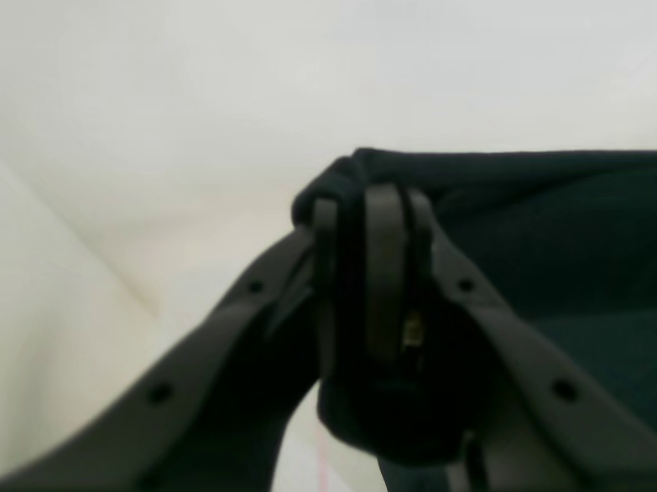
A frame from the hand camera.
Input: Relative to the camera, is the spot at pixel <232, 79> nearer than the spot at pixel <230, 173>?
A: Yes
B: No
Output: A
Input: Relative to the camera, is the spot at pixel <642, 18> nearer than the spot at pixel <76, 291>?
A: Yes
B: No
Output: A
Input: Relative to the camera, is the spot at pixel <575, 407> nearer than the spot at pixel <187, 46>?
A: Yes
B: No
Output: A
